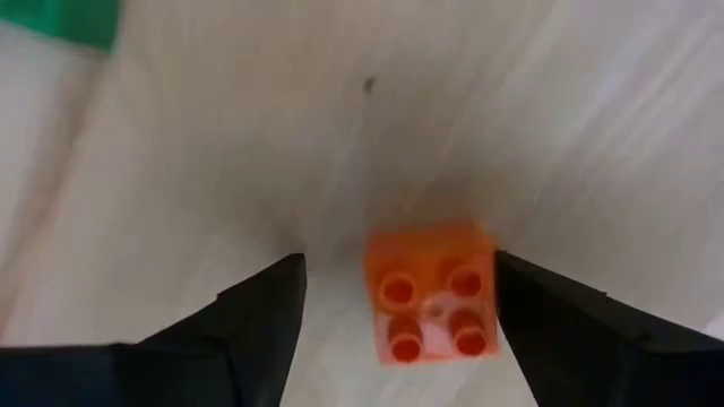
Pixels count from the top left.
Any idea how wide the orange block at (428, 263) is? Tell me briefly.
About 2.9 cm, judging by the image.

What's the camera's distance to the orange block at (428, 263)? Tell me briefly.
Estimated at 8.5 cm.

